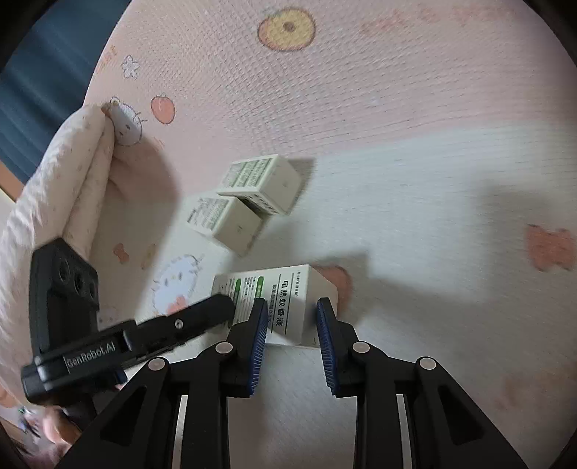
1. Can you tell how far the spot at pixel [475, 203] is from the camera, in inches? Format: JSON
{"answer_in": 4.6}
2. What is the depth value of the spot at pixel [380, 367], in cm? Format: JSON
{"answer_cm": 6.6}
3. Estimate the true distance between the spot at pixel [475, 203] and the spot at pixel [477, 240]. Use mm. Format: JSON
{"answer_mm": 29}
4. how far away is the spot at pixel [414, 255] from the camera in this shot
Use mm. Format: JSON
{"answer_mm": 132}
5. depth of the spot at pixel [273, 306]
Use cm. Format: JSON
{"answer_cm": 13.1}
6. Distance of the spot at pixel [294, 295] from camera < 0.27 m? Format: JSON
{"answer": true}
